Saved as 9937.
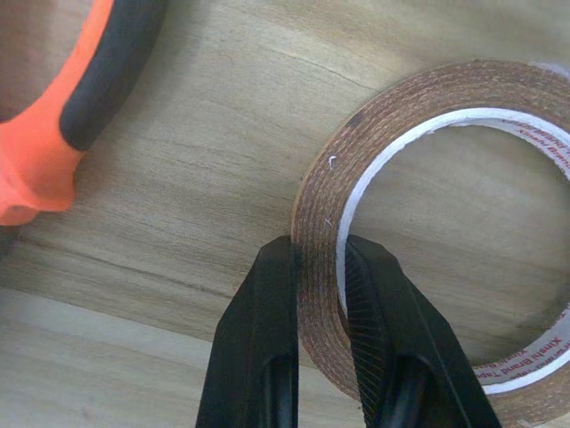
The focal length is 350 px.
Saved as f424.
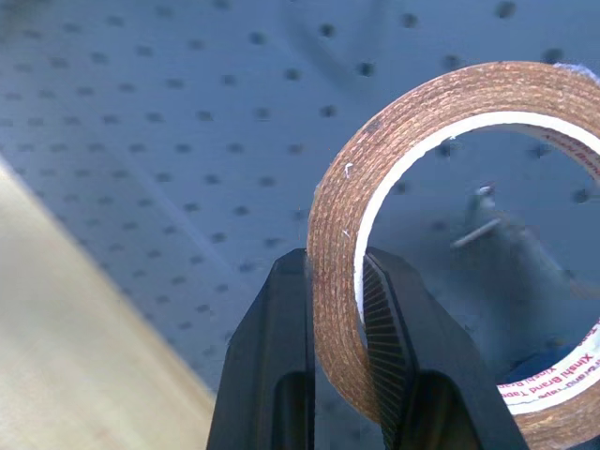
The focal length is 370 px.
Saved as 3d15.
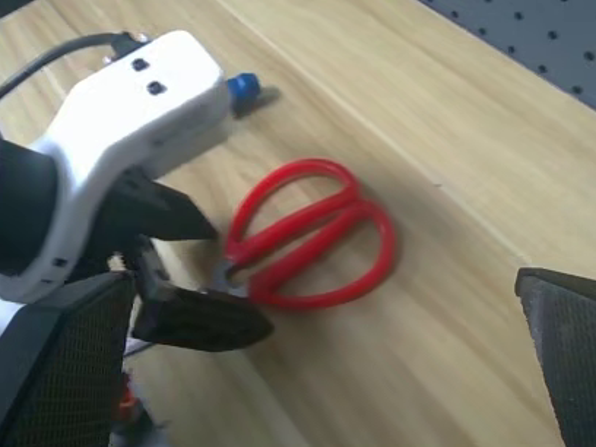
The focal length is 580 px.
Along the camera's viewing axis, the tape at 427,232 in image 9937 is 106 mm out.
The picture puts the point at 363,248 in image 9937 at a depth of 85 mm.
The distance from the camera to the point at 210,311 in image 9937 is 107 mm.
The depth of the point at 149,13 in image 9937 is 76 mm.
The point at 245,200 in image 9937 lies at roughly 99 mm from the camera.
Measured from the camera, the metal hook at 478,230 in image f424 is 133 mm away.
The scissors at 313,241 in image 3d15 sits 300 mm from the camera.
